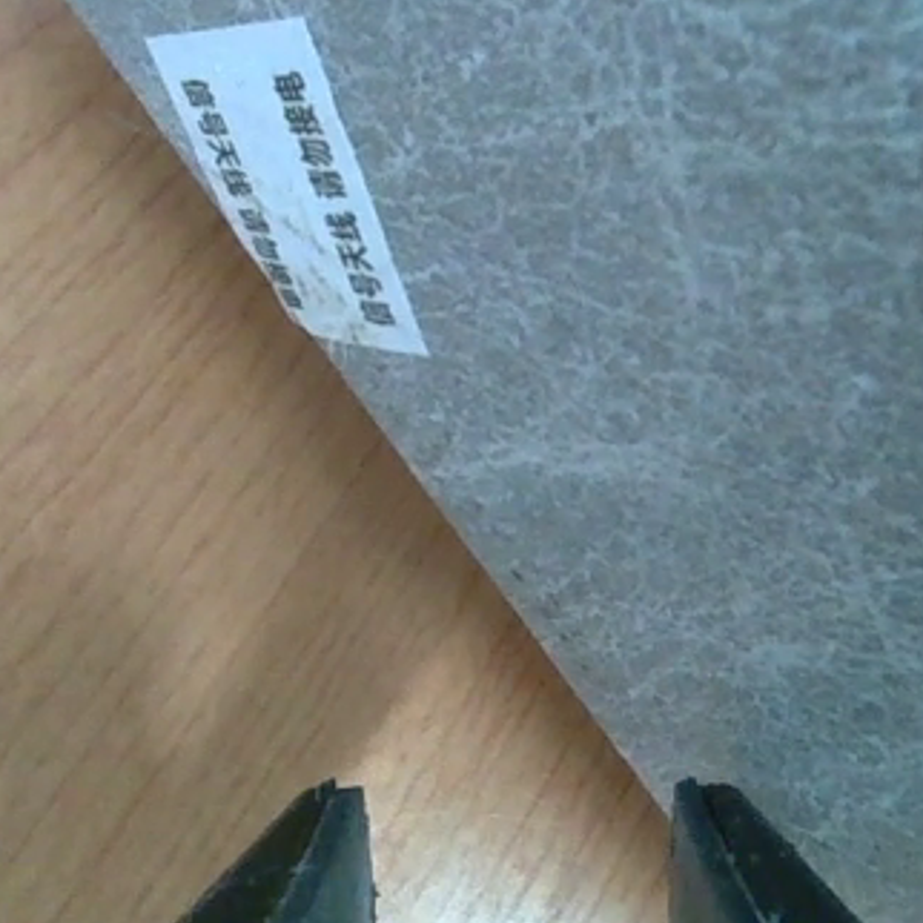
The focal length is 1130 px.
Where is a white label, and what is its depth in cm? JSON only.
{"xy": [247, 84], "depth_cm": 7.7}
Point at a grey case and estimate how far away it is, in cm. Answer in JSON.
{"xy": [878, 408], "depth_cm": 6.2}
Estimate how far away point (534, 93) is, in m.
0.06
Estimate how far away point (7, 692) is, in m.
0.10
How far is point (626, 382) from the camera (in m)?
0.07
